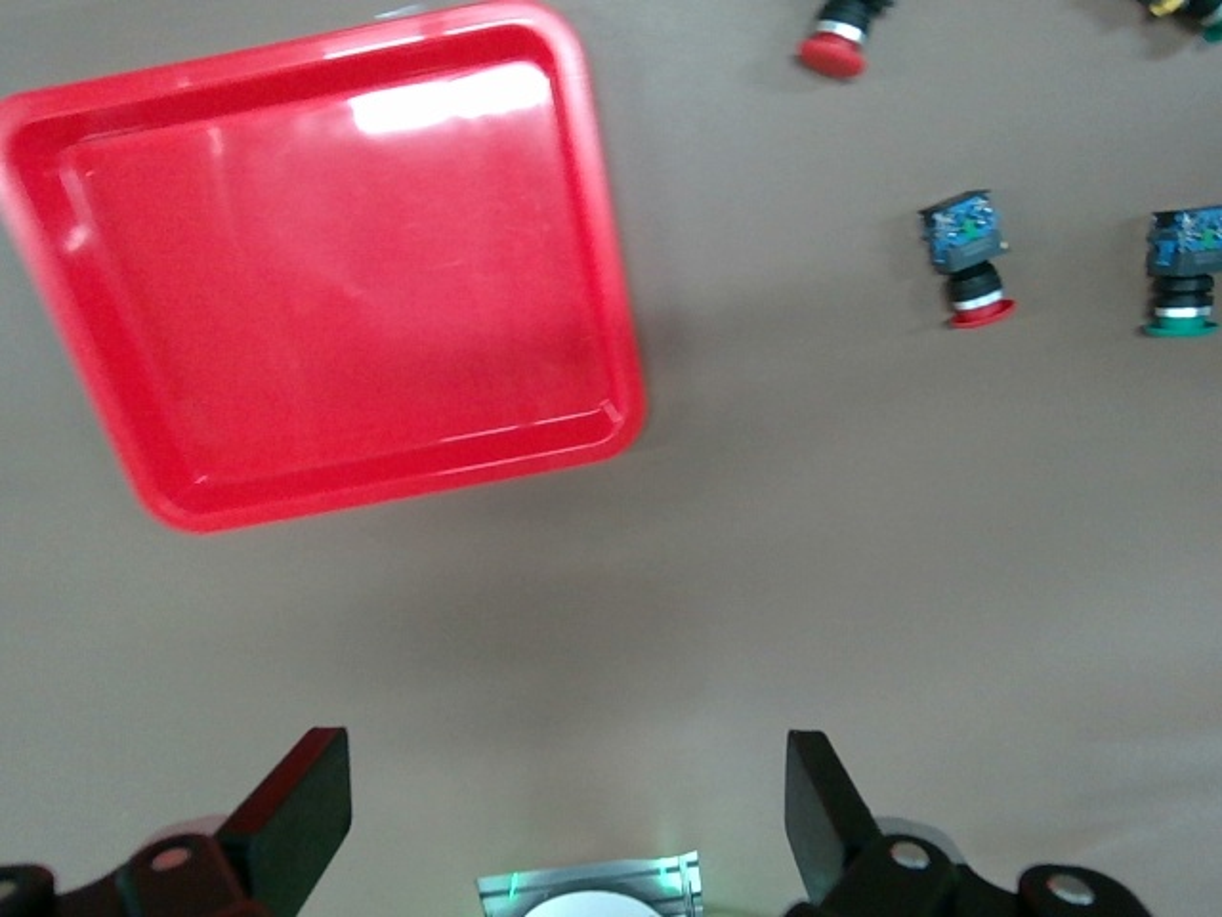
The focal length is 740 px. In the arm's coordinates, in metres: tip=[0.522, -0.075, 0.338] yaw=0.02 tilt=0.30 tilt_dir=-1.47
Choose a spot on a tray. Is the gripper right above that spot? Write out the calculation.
Tray: at (325, 258)
Where the gripper would land: (584, 362)
Offset right in the image ≈ -0.156 m
Offset up in the image ≈ 0.070 m
Image right, in the arm's axes = (cos(yaw), sin(yaw)) = (cos(0.02), sin(0.02)) = (1.000, 0.020)
Image up, in the arm's axes = (-sin(yaw), cos(yaw)) = (-0.020, 1.000)
Move = offset right × image right + offset up × image up = -0.156 × (1.000, 0.020) + 0.070 × (-0.020, 1.000) = (-0.157, 0.067) m
Goal = tip + move = (0.522, -0.075) + (-0.157, 0.067) = (0.365, -0.008) m
Distance to move = √((-0.157)² + 0.067²) = 0.171 m
Lined up (within 0.02 m)? 0.171 ≥ 0.02, so no
